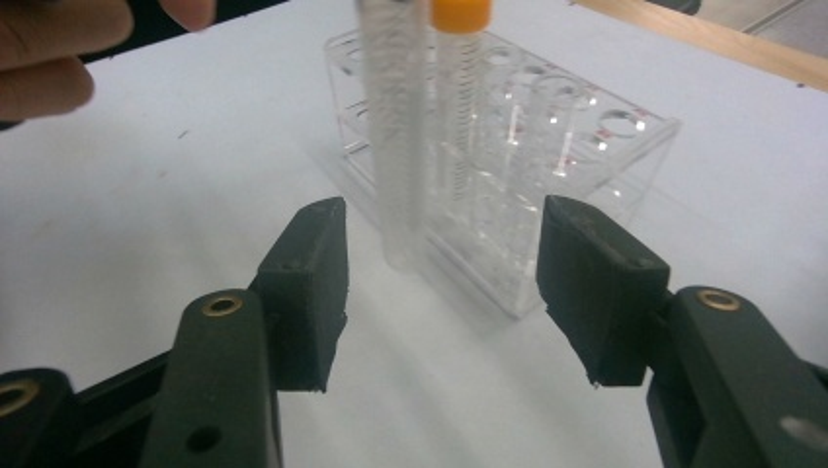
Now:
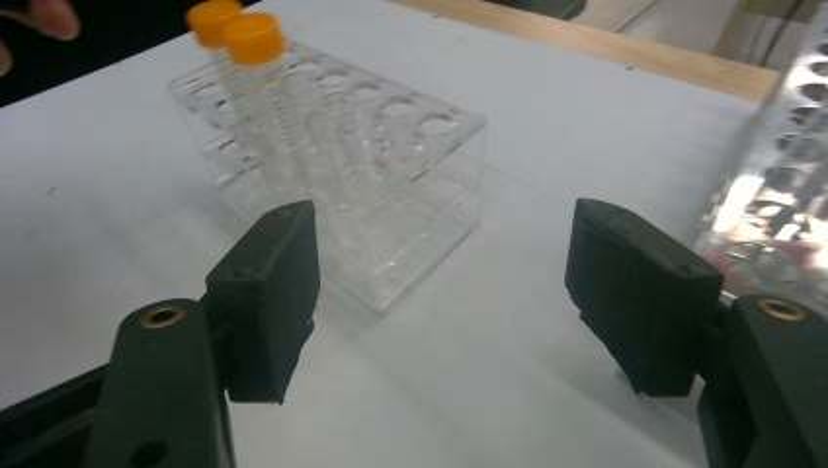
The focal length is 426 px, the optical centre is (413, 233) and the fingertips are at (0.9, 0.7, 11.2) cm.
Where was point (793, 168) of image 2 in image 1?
out of view
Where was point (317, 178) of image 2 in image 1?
[482, 162]
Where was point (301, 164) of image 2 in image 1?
[465, 145]
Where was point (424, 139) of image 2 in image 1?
[609, 139]
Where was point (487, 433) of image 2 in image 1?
out of view
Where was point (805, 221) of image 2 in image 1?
out of view
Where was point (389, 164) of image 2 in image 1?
[573, 160]
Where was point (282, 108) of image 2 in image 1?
[466, 83]
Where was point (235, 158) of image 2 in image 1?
[369, 127]
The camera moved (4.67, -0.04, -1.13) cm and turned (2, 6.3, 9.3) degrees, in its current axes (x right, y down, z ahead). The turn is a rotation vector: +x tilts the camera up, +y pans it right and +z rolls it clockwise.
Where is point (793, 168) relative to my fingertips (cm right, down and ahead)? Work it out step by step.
Same point in image 1: out of view, so can't triangulate
Depth by eye ≈ 15.6 cm
Right of the camera ≈ 14.1 cm
Down from the camera ≈ -2.4 cm
Offset = (right, down, depth) - fingertips = (14.1, -2.4, 15.6) - (0.9, 0.7, 11.2) = (13.2, -3.1, 4.4) cm
Would closing now pinch that exact spot? no
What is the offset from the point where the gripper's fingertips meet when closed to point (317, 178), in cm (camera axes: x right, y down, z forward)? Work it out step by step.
Same point in image 1: (482, 162)
Lens distortion: small
Without the rotation = (482, 162) rotated by (-2, -6.3, -9.3) degrees = (424, 172)
Shift in x = 424 - 317 = 107 px
Pixels from centre = 424 - 413 = 11 px
Depth = (focal length × move right - pixels from centre × move ahead) / shift = (426 × 4.67 - 11 × (-1.13)) / 107 = (1989.42 - (-12.43)) / 107 = 2001.85 / 107 = 18.7 cm
Right of the camera = (x - centre x) × depth / focal length = (317 - 413) × 18.7 / 426 = -4.2 cm
Down from the camera = (y - centre y) × depth / focal length = (178 - 233) × 18.7 / 426 = -2.4 cm
Offset = (right, down, depth) - fingertips = (-4.2, -2.4, 18.7) - (0.9, 0.7, 11.2) = (-5.1, -3.1, 7.5) cm
Would closing now pinch that exact spot? no
